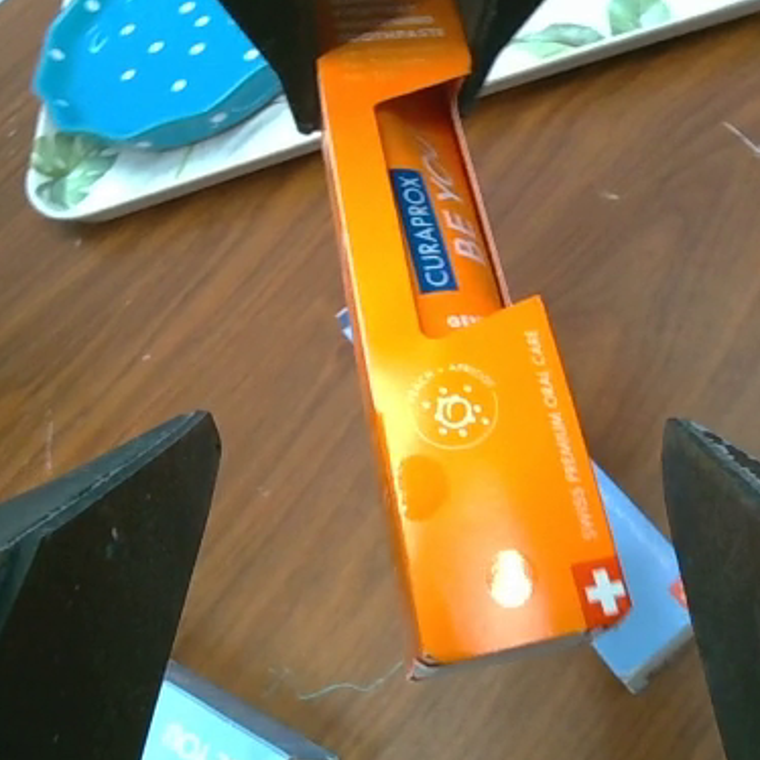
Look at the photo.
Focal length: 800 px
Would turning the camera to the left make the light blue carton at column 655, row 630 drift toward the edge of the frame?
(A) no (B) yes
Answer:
B
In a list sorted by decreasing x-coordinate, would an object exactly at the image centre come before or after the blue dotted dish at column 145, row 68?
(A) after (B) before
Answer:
B
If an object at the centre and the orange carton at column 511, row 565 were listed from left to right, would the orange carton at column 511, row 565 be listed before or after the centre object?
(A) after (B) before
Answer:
A
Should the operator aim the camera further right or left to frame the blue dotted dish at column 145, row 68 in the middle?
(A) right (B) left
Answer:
B
